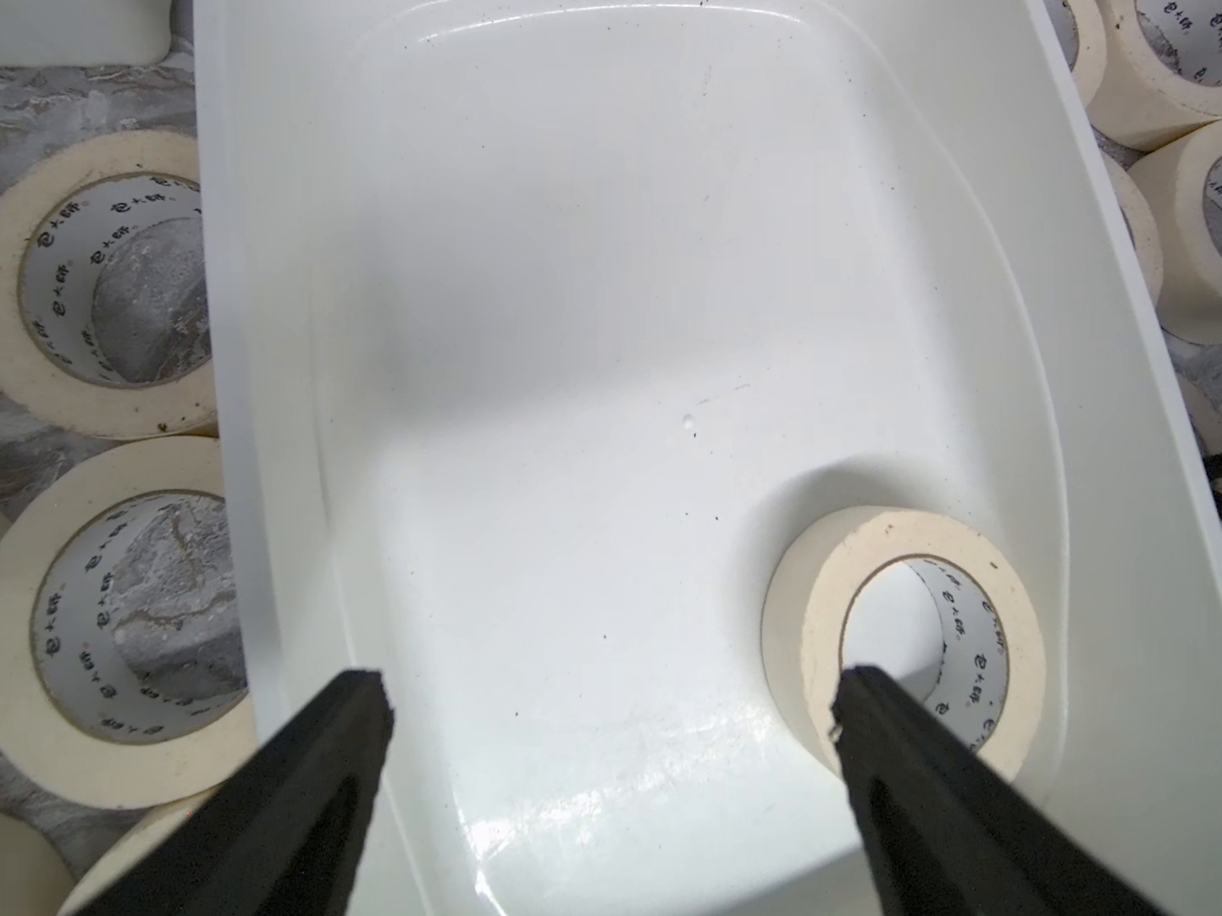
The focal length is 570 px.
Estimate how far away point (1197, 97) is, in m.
0.318
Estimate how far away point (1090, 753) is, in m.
0.254
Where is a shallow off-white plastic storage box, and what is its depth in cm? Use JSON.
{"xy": [671, 263], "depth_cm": 28.7}
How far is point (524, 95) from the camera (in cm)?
28.8
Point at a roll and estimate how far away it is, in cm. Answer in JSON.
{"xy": [1180, 2], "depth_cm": 35.7}
